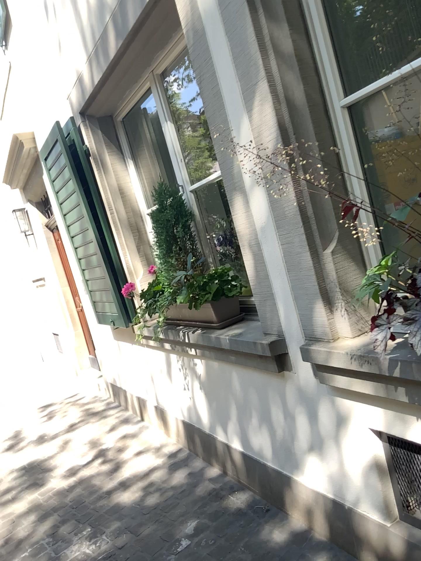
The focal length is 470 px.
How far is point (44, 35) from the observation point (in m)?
3.41

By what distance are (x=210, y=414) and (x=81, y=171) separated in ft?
6.32

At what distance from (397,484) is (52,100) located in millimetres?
3470

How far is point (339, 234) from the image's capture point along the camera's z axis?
5.22ft

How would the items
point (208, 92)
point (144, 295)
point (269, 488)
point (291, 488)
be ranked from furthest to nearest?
1. point (144, 295)
2. point (269, 488)
3. point (291, 488)
4. point (208, 92)

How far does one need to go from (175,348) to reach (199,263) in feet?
1.73

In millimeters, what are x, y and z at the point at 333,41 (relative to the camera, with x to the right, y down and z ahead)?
(417, -812, 1601)

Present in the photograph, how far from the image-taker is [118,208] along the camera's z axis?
328cm

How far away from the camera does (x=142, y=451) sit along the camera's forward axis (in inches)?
131

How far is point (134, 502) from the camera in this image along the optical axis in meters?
2.70

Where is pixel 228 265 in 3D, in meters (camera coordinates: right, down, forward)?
(0.10, -0.08, 2.72)

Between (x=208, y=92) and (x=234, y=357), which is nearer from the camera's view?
(x=208, y=92)

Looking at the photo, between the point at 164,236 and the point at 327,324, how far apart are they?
4.08 feet

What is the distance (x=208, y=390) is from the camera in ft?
8.61

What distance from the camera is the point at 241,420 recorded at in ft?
7.82

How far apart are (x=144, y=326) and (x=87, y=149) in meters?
1.41

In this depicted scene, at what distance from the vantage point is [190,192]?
2756 millimetres

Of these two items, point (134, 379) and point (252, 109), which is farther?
point (134, 379)

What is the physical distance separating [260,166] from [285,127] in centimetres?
19

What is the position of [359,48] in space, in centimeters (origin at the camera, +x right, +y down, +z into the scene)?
(57, -89, 180)

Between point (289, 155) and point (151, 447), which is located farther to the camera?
point (151, 447)

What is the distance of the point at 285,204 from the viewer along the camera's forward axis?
1632mm

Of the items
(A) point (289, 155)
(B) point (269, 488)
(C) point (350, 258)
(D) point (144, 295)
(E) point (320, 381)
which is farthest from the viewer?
(D) point (144, 295)
